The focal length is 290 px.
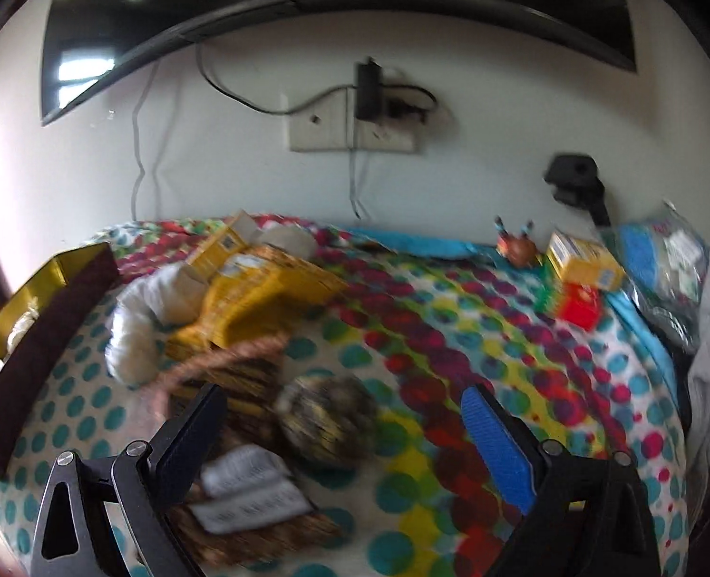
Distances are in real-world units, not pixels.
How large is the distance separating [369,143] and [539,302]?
275 millimetres

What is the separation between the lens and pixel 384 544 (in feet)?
0.336

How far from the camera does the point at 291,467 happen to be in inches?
5.53

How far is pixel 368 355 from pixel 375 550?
13.8cm

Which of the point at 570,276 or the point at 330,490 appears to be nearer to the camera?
the point at 330,490

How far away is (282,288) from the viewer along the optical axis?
0.205 m

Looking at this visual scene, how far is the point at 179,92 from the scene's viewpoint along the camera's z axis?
1.045 ft

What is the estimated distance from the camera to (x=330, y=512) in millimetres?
119

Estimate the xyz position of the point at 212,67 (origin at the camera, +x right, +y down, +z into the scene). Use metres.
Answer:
(-0.200, -0.325, 0.298)

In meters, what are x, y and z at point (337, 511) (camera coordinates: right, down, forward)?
(-0.008, 0.114, 0.119)

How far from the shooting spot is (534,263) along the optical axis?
1.038ft

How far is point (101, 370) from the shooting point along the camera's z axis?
18.3 cm

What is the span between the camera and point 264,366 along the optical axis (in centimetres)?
14.6

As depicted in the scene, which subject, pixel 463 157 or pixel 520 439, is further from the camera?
pixel 463 157

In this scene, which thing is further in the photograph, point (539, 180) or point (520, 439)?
point (539, 180)

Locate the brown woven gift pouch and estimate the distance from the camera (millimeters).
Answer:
[250,455], 103 millimeters

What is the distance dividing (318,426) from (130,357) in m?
0.156

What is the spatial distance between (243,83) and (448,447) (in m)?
0.465
